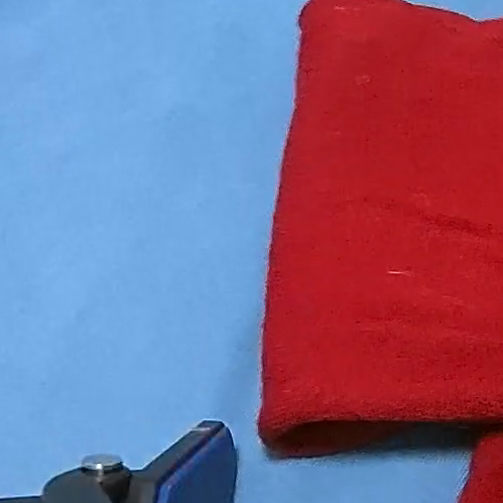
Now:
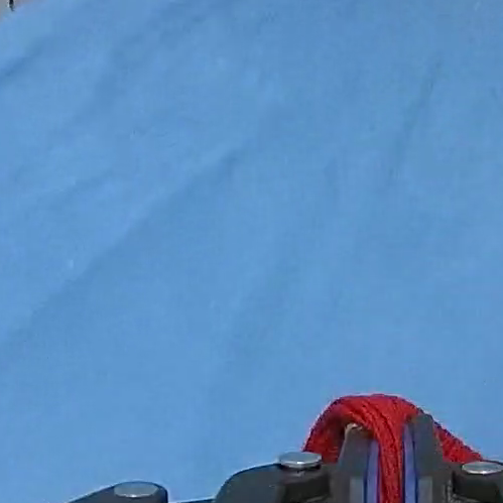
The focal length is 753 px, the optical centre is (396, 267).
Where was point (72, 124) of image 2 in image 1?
out of view
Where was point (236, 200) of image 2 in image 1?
out of view
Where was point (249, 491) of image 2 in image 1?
on the gripper
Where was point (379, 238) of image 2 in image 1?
out of view
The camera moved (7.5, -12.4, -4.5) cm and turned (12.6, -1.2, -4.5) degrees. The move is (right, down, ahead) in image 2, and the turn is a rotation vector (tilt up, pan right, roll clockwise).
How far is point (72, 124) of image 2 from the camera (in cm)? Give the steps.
Same point in image 1: out of view, so can't triangulate
Depth: about 51.7 cm
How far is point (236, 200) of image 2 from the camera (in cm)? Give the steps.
Same point in image 1: out of view, so can't triangulate
Depth: about 46.5 cm
